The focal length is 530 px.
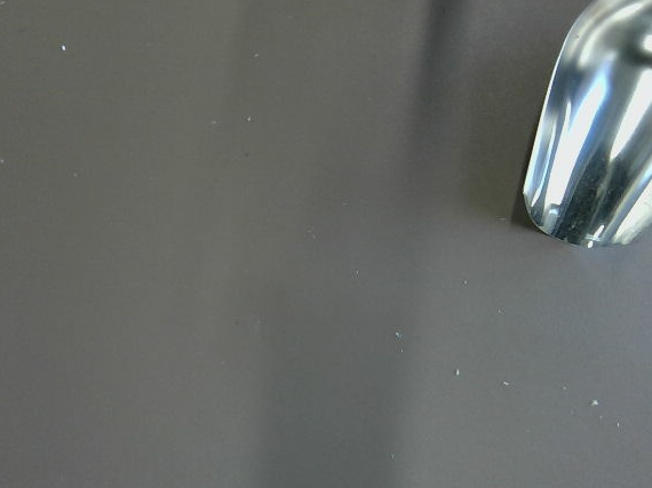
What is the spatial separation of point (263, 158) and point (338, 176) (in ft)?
0.17

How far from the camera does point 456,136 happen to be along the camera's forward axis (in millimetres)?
325

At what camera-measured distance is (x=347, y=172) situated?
0.34 meters

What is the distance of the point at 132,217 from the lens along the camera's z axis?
36.0 cm

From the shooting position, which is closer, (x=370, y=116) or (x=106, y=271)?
(x=370, y=116)

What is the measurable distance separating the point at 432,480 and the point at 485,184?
0.18m

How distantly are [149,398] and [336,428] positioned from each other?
12.7 centimetres

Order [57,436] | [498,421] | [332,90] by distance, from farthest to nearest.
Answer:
1. [57,436]
2. [332,90]
3. [498,421]

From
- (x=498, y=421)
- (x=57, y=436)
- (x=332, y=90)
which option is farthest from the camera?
(x=57, y=436)

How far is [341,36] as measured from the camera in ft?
1.12

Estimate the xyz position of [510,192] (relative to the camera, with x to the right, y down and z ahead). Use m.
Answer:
(0.113, -0.031, 0.319)

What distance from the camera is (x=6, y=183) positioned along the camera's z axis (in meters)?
0.38

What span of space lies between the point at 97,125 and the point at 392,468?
29.9 centimetres

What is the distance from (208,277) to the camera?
35.0cm

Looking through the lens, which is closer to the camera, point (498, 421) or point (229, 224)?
point (498, 421)

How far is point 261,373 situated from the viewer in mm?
341

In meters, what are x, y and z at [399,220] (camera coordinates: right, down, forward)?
(0.046, -0.015, 0.330)

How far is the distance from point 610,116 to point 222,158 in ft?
0.77

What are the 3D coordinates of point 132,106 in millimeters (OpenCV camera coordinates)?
(-131, -93, 364)

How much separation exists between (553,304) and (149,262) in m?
0.26

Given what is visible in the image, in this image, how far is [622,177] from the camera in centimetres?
29.0

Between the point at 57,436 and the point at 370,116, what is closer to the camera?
the point at 370,116

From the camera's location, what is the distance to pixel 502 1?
324 mm
